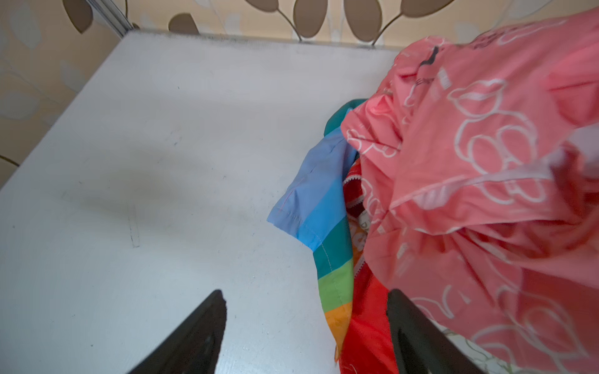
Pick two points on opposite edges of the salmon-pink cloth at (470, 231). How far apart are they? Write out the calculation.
Physical size: about 19.1 cm
Opposite edges: (470, 43), (470, 339)
Apparent size = 339 - 43 = 296 px
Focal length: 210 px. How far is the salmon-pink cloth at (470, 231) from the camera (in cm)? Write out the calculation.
Depth = focal length * physical size / apparent size = 210 * 19.1 / 296 = 13.6 cm
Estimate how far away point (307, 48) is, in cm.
46.0
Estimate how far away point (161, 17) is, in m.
0.47
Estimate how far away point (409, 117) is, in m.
0.20
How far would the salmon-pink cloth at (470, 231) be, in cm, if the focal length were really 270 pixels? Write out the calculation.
Depth = focal length * physical size / apparent size = 270 * 19.1 / 296 = 17.4 cm
